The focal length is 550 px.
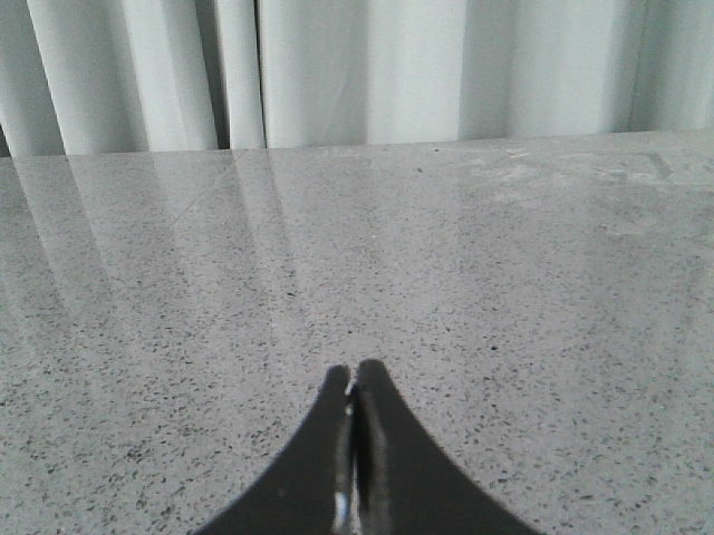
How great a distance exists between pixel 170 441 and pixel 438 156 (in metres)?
0.441

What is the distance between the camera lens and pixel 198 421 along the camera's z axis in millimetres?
239

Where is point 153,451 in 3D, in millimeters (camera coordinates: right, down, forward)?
(-81, 80, 225)

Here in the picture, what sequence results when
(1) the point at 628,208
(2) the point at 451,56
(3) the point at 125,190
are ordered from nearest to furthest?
(1) the point at 628,208 → (3) the point at 125,190 → (2) the point at 451,56

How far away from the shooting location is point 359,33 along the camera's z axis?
24.10 inches

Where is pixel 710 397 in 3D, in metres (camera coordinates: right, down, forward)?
(0.151, 0.060, 0.234)

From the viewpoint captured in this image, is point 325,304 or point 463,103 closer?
point 325,304

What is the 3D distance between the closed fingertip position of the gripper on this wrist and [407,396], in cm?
13.4

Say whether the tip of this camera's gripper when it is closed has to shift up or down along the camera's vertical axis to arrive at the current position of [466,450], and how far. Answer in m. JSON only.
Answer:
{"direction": "down", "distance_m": 0.045}

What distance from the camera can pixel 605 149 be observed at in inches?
22.69

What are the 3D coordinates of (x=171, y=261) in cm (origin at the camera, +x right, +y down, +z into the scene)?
(-12.9, 0.5, 39.1)

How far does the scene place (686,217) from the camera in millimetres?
405

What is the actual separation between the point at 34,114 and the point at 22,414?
574 millimetres

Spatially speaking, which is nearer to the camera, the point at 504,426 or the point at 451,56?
the point at 504,426

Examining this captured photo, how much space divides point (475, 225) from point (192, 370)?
9.37 inches

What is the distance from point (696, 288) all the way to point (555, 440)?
161 mm

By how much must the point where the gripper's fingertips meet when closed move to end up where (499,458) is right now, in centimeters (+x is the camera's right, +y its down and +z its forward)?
(5.3, 4.6, 9.4)

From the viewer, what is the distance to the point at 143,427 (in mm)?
238

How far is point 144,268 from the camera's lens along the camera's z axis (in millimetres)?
384

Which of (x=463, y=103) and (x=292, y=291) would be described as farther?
(x=463, y=103)

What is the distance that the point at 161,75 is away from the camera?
25.26 inches

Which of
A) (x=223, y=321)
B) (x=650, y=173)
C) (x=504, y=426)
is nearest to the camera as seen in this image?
(x=504, y=426)

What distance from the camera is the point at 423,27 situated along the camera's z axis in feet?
1.961

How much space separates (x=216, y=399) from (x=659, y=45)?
618 mm

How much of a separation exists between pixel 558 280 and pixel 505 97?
37.5 cm

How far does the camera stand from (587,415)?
0.229 meters

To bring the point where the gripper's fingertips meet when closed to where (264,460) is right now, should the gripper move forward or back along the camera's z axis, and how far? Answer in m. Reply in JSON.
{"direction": "forward", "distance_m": 0.100}
